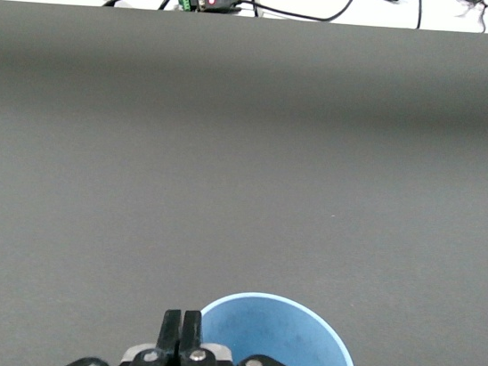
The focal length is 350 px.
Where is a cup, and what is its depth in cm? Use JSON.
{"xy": [251, 322], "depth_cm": 17.7}
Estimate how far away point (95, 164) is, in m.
0.335
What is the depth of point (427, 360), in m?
0.278
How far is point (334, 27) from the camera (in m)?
0.481
